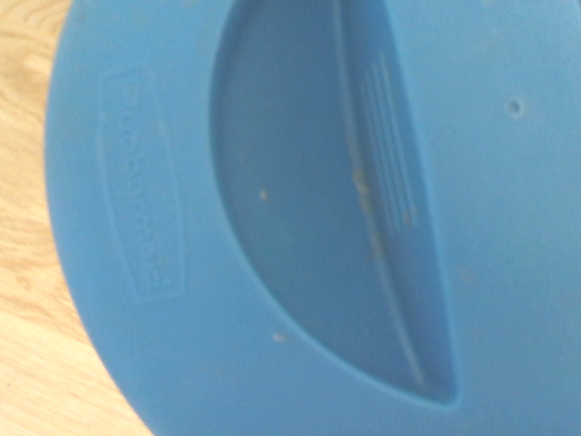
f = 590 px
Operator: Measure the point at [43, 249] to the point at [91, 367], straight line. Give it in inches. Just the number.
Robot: 2.7
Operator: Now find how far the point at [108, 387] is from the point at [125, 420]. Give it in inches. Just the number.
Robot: 0.8
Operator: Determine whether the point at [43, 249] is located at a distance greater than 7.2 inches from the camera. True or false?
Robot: True
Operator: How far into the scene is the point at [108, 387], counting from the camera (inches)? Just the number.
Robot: 12.7
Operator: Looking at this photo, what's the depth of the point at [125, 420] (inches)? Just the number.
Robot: 12.6
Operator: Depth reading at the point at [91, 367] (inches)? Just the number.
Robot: 12.7
